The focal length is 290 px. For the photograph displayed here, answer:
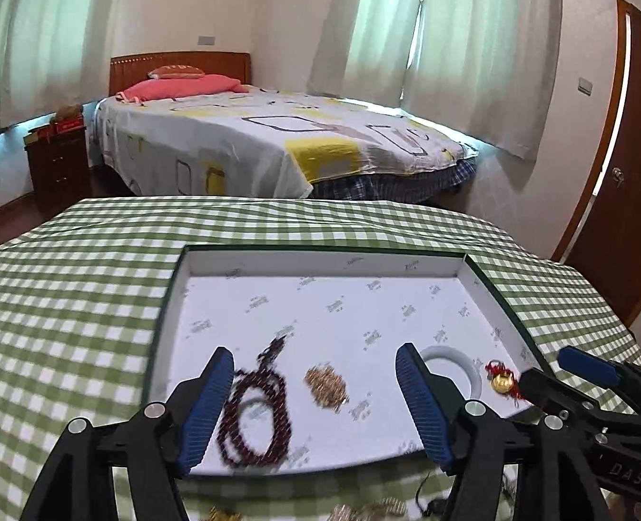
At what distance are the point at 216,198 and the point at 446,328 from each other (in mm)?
420

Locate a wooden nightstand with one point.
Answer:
(57, 159)

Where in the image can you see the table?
(50,302)

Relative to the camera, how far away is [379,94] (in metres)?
1.638

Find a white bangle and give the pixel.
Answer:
[467,364]

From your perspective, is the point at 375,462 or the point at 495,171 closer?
the point at 375,462

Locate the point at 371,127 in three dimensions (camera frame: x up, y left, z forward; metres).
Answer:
(0.499, -0.190, 1.003)

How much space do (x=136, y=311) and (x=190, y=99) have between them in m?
1.678

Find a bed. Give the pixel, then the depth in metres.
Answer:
[264, 140], 0.538 metres

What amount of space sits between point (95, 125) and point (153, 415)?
2.287 m

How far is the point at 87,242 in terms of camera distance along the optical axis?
29.9 centimetres

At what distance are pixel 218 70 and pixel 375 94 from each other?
149.0cm

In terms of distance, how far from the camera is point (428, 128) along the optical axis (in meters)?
1.462

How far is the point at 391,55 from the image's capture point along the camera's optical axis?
4.847 ft

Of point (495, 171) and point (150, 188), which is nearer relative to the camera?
point (150, 188)

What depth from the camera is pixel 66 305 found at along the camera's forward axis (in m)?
0.212

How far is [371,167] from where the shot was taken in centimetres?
72.9

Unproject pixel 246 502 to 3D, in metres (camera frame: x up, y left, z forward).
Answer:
(-0.143, 0.044, 0.125)

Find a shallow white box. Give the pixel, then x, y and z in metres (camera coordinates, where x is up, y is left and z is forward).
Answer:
(483,287), at (-0.030, -0.192, 0.305)

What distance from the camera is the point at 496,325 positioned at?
27.8 cm

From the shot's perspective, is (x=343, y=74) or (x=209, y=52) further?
(x=209, y=52)

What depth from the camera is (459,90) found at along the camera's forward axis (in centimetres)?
131.8

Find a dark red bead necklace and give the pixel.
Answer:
[260, 416]
